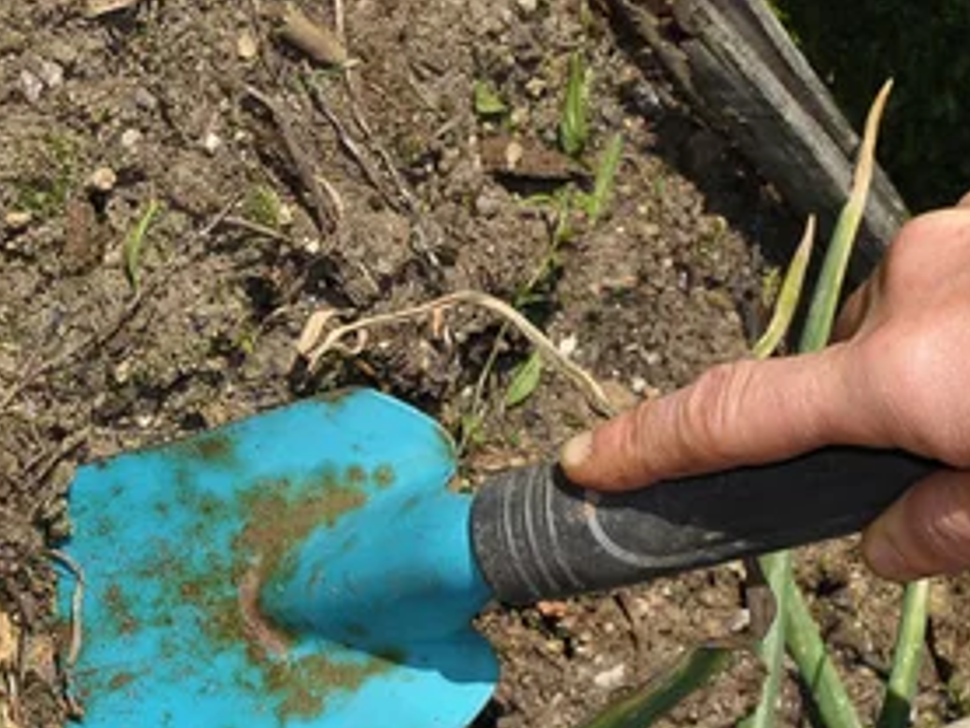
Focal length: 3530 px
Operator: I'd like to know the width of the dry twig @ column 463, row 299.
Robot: 0.3 cm
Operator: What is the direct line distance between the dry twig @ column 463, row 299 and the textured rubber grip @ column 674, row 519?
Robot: 11.7 cm
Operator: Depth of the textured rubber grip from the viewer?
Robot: 69.3 cm
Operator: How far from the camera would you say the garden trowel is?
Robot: 76.2 cm
